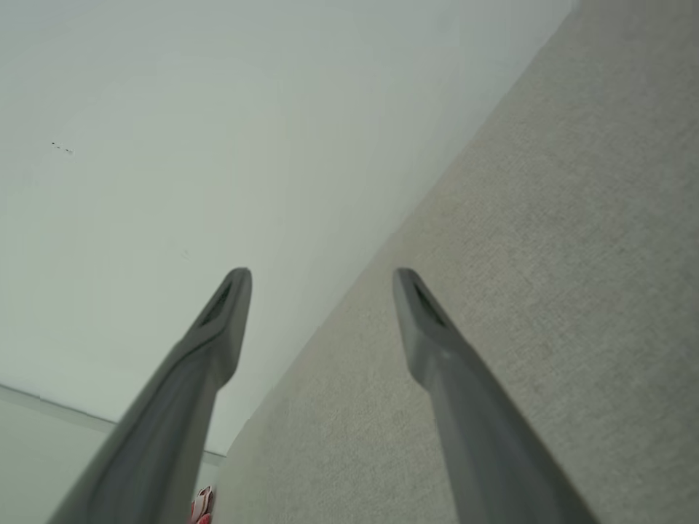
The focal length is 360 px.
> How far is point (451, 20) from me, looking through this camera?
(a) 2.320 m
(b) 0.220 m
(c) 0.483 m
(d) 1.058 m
(c)
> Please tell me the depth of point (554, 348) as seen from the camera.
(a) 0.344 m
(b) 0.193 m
(b)
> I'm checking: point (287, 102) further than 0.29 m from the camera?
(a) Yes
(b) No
(a)
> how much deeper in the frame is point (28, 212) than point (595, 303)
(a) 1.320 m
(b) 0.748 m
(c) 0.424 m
(c)
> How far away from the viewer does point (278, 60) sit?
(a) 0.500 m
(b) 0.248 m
(a)
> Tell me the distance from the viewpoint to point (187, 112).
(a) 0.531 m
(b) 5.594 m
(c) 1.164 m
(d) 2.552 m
(a)
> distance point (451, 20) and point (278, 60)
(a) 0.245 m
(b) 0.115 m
(a)
